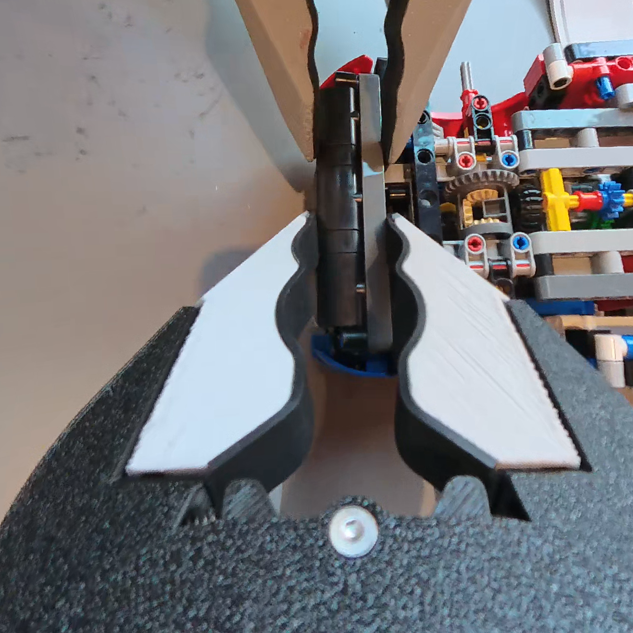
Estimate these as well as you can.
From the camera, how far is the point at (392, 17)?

4.4 in

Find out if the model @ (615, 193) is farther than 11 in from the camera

no

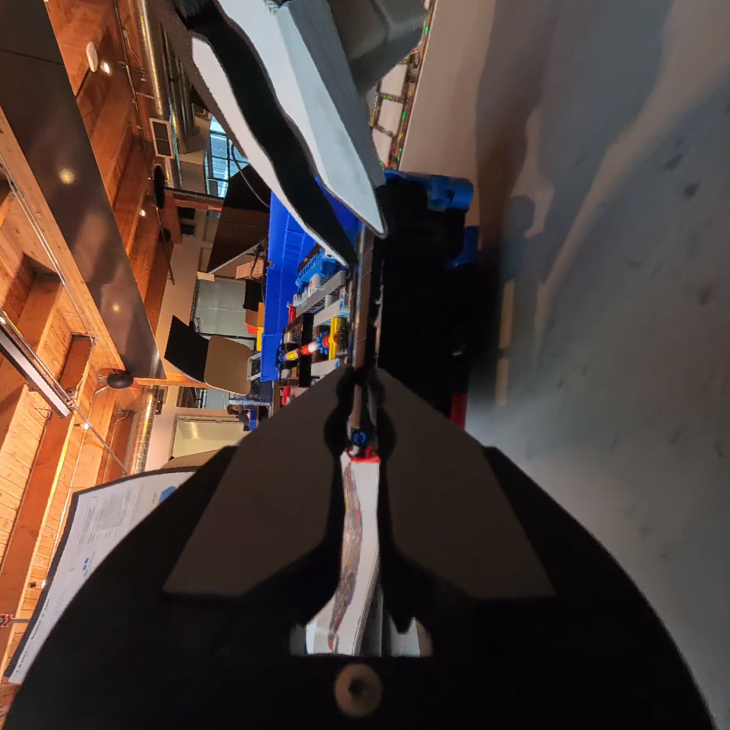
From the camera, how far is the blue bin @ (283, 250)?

26.9 in

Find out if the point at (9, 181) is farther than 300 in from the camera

no

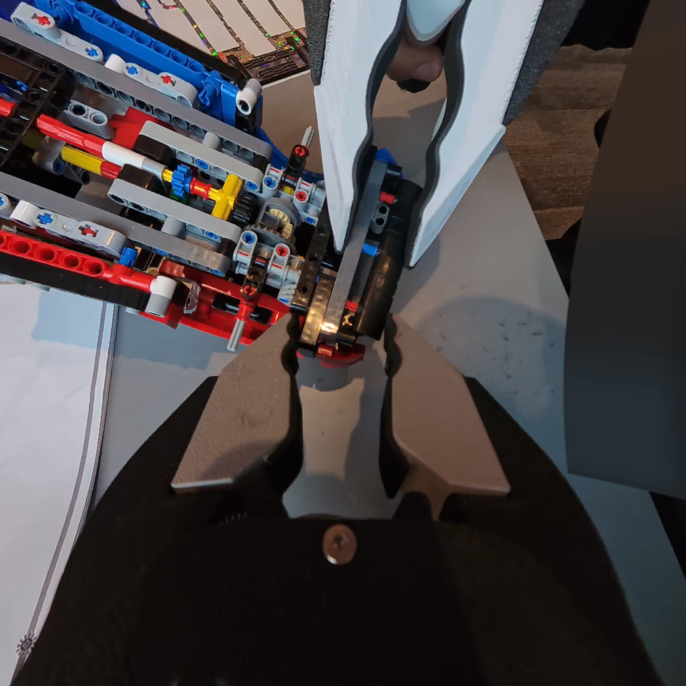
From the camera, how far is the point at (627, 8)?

8.0 in

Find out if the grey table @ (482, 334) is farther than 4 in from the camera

yes

